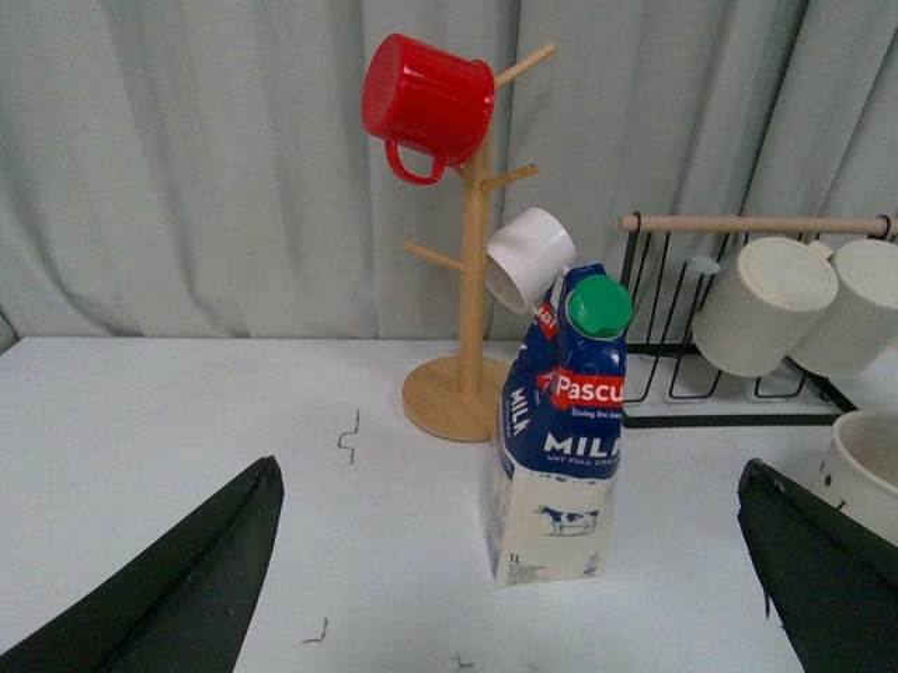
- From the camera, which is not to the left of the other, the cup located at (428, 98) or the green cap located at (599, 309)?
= the green cap
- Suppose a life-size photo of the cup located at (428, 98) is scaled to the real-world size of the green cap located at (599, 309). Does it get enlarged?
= no
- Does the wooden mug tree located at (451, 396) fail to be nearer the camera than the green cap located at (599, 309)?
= yes
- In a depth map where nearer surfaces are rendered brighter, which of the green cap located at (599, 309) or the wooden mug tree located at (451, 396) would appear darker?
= the wooden mug tree
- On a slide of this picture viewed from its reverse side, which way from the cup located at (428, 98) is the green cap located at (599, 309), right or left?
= left
